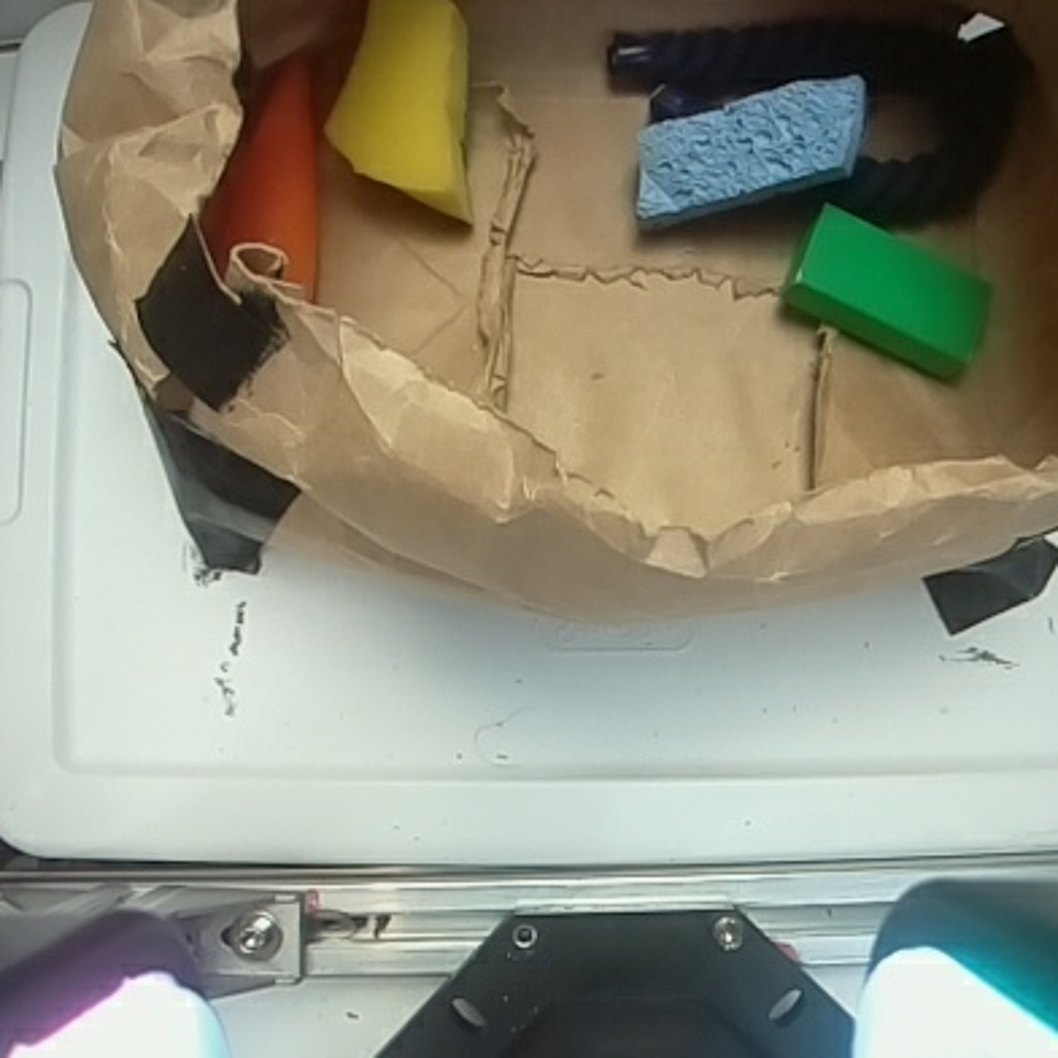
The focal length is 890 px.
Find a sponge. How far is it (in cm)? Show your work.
Location: (789, 138)
Opposite edges: (639, 178), (863, 118)
Apparent size = √((863 - 639)² + (178 - 118)²) = 232 px
Actual size ≈ 6.5 cm
Distance = focal length × actual size / apparent size = 890 × 6.5 / 232 = 24.9 cm
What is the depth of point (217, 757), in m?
0.280
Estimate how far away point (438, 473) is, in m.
0.160
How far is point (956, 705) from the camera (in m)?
0.277
